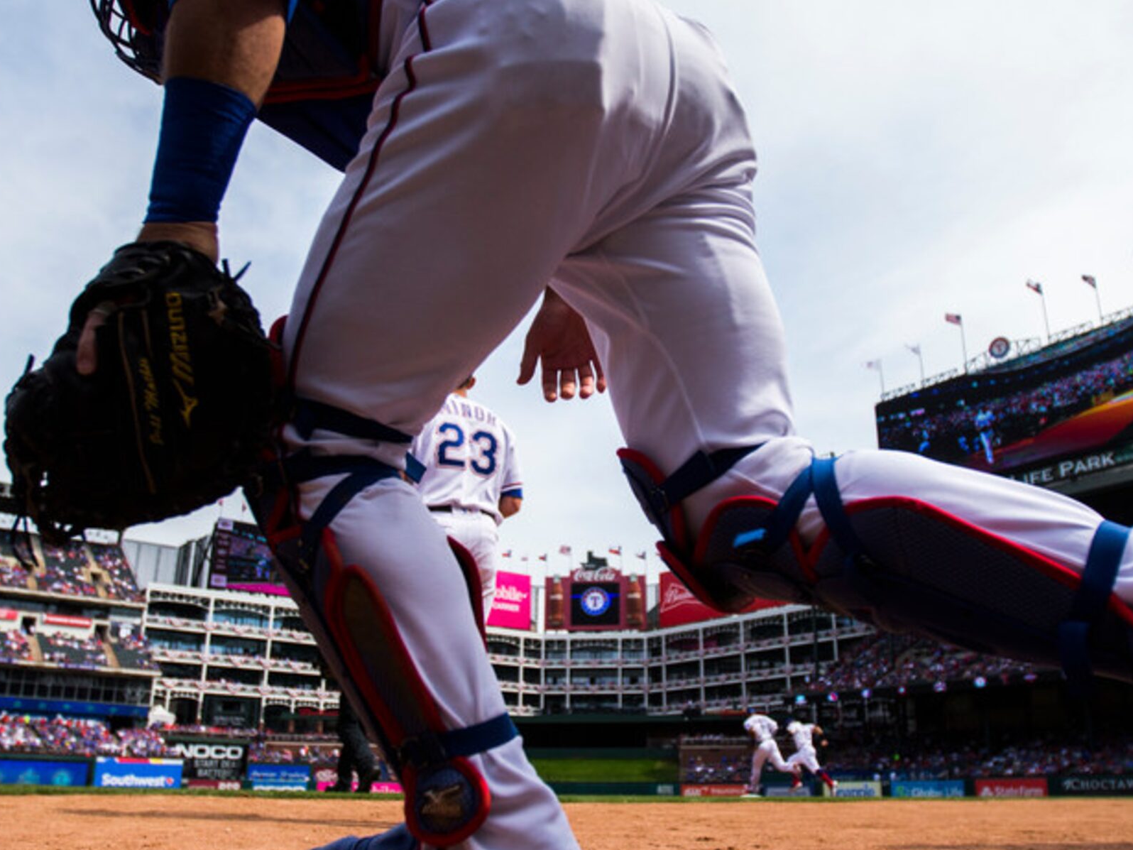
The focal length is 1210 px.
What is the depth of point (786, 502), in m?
1.209
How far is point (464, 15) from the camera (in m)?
1.221
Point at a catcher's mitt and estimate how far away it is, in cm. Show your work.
Location: (143, 396)
Opposite edges: (41, 536), (233, 280)
Size in the image = √((233 - 41)² + (536 - 280)²) = 320 px
Actual size ≈ 29.4 cm
Depth = focal length · actual size / size in the image = 1210 · 29.4 / 320 = 111.2 cm
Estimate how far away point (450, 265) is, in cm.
119.3
